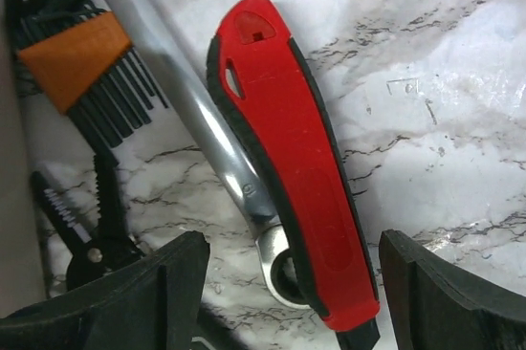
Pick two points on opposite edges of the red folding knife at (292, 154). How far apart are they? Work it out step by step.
Actual size ≈ 15.3 cm
Endpoints: (228, 13), (377, 339)
Size in the image = √((377 - 228)² + (339 - 13)²) = 358 px
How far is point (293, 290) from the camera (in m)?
0.179
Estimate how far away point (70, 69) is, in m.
0.167
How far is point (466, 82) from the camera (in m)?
0.155
